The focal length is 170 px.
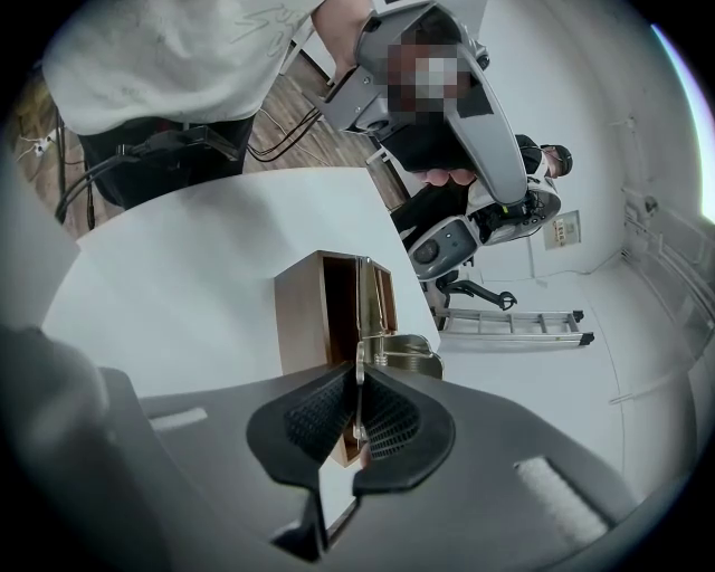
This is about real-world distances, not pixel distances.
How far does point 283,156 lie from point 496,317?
4.615ft

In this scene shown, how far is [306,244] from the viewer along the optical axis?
0.647ft

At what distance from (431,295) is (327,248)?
0.676 metres

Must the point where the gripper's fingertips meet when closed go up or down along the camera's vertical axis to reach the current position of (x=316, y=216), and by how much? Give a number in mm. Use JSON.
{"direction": "up", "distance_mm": 142}

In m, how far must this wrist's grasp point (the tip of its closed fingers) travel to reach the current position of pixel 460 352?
0.684

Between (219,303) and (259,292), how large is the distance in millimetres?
40

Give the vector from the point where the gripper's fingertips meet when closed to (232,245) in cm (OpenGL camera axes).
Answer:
(-11.8, 9.0, -3.6)

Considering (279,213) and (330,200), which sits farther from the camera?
(330,200)

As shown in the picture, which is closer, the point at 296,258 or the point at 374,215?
the point at 296,258

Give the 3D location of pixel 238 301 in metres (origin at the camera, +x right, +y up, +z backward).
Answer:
(-0.115, -0.018, -0.140)

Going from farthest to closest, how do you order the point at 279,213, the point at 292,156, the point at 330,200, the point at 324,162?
the point at 324,162 > the point at 292,156 > the point at 330,200 > the point at 279,213

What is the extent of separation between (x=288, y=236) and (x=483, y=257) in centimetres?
87.4

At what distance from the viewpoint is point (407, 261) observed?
13.15 inches

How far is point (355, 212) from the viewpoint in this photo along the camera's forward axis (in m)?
0.263

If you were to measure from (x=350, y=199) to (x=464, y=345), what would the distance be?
696 mm

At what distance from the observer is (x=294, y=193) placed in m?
0.196

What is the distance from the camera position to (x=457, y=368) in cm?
54.6

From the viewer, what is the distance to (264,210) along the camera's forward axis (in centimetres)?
16.8

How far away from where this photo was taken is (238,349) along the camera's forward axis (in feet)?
0.435

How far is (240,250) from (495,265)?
3.159 ft

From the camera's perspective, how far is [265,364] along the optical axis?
145 mm

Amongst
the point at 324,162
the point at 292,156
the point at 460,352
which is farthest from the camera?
the point at 324,162

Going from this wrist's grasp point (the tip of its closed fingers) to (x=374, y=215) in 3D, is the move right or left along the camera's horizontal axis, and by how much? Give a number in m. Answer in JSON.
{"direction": "right", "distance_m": 0.037}

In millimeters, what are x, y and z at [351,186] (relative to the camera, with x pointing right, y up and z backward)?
(-13, 167, -269)

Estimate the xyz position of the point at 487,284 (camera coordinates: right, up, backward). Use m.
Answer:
(0.671, -0.011, -0.748)

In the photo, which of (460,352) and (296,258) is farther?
(460,352)

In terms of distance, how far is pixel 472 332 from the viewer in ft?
1.765
